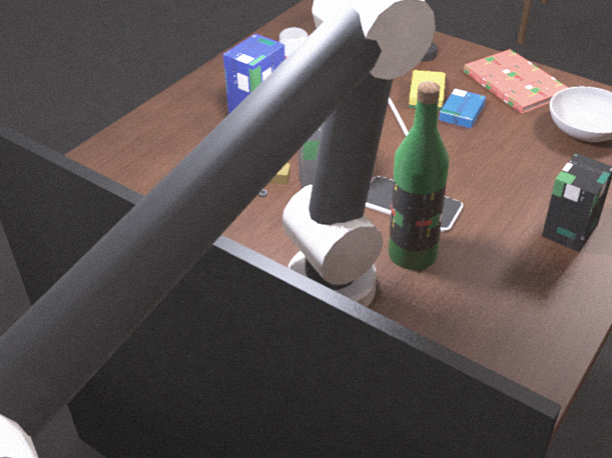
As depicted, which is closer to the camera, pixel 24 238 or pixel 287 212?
pixel 287 212

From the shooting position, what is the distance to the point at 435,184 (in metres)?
1.095

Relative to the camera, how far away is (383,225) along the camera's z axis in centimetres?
128.0

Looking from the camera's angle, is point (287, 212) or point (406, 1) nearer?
point (406, 1)

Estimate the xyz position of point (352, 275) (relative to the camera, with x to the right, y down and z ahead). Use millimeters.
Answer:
(63, 64, 1097)

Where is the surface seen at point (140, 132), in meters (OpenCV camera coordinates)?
(-0.304, -0.178, 1.478)

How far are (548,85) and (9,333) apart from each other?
120.9 cm

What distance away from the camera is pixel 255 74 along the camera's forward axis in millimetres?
1355

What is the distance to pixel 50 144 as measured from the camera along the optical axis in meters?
2.661

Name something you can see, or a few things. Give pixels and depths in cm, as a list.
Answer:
- box (462,108): 148.4 cm
- bowl (591,113): 148.8 cm
- book (515,80): 156.2 cm

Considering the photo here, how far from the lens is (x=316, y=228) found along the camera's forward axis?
3.480ft

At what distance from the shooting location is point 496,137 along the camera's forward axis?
1.449 metres

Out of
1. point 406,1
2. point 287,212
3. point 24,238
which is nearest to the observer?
point 406,1

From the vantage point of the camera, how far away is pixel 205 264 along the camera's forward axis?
106.0 cm

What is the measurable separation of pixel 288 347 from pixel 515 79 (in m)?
0.810

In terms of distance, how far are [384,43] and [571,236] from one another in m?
0.518

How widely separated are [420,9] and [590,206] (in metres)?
0.464

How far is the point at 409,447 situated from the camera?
3.344ft
